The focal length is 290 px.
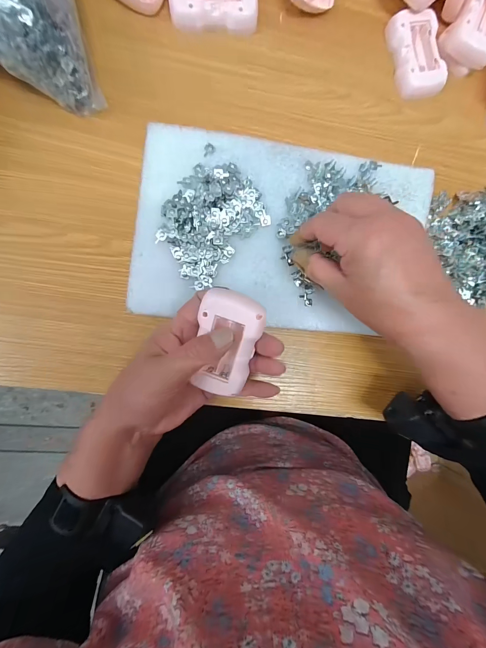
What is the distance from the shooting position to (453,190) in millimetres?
334

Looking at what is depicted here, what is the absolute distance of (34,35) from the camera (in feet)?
0.71

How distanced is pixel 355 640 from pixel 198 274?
0.29 meters

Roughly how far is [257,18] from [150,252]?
26.5 centimetres

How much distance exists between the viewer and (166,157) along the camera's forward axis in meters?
0.28

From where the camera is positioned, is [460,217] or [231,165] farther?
[460,217]

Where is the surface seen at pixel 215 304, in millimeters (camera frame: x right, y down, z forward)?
(-21, -15, 219)

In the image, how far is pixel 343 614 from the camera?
0.18 metres

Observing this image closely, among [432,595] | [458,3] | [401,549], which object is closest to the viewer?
[432,595]

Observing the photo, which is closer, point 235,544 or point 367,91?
point 235,544

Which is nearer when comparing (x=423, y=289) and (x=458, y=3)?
(x=423, y=289)

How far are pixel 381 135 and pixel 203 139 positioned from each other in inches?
7.87

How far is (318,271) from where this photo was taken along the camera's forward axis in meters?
0.25

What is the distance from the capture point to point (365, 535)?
0.788ft

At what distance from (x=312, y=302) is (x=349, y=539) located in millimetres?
215

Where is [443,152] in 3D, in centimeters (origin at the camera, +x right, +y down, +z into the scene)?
(23.3, -19.9, 33.2)

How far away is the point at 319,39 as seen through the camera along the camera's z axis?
31.2 centimetres

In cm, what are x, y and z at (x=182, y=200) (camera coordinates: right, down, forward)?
(-5.8, -11.9, 27.6)

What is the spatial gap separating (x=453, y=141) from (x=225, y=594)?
0.50 metres

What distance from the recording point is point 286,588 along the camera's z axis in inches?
8.09

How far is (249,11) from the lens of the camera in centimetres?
28.4

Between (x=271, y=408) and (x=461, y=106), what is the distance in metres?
0.41

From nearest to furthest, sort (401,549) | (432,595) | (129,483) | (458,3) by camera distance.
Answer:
(432,595) < (401,549) < (129,483) < (458,3)
